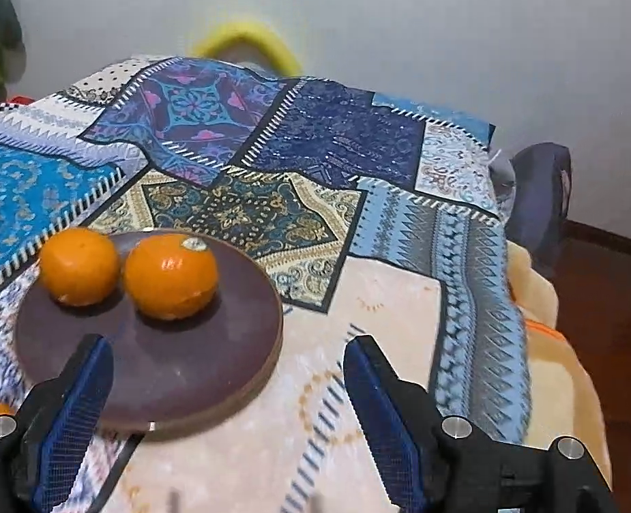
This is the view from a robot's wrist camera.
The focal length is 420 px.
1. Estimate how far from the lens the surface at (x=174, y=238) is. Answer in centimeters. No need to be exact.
About 28 cm.
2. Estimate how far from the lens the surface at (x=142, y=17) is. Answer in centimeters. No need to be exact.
About 115 cm.
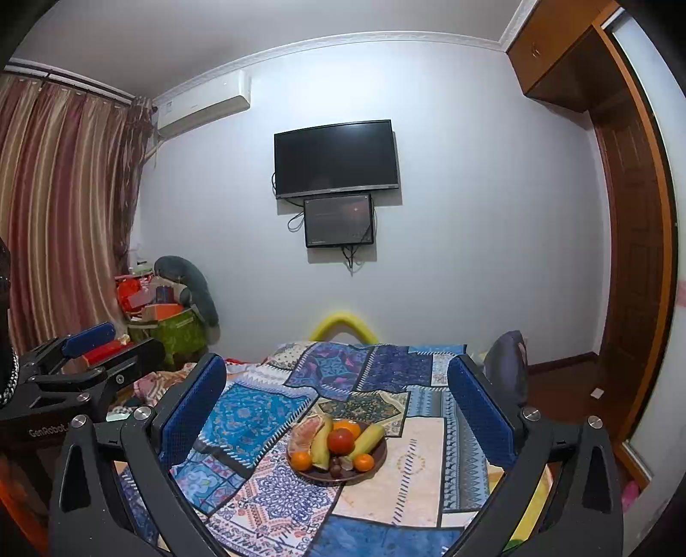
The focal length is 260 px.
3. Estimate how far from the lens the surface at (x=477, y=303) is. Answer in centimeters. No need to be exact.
About 147 cm.
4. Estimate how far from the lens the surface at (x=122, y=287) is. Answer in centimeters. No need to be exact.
About 140 cm.
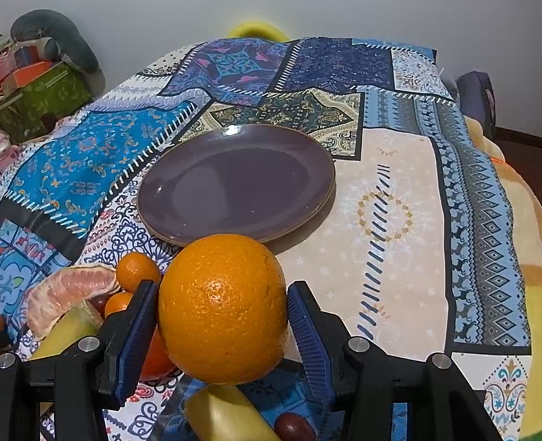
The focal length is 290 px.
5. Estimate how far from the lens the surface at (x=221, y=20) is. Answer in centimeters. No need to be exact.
About 111 cm.
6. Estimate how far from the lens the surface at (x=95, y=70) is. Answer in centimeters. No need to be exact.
About 126 cm.
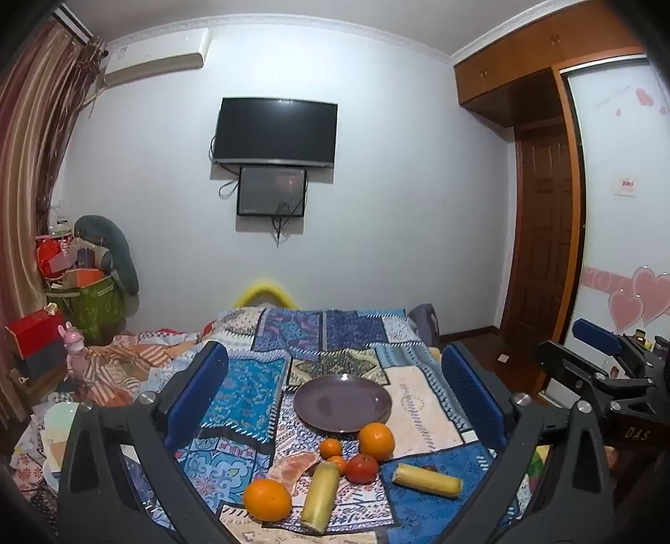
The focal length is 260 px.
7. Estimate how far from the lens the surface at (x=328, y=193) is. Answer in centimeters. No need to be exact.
About 154 cm.
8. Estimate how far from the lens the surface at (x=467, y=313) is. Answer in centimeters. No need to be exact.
About 203 cm.
